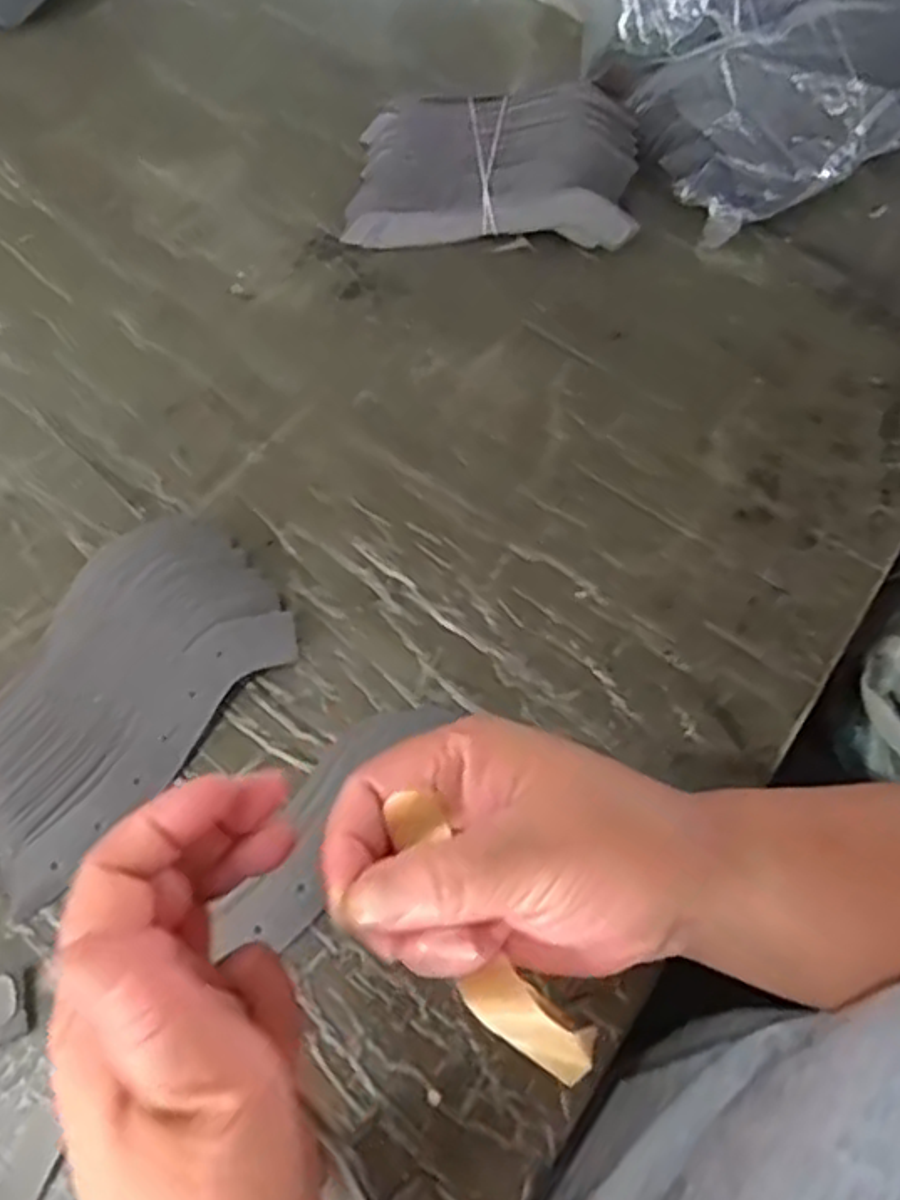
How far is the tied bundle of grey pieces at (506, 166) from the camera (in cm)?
61.7
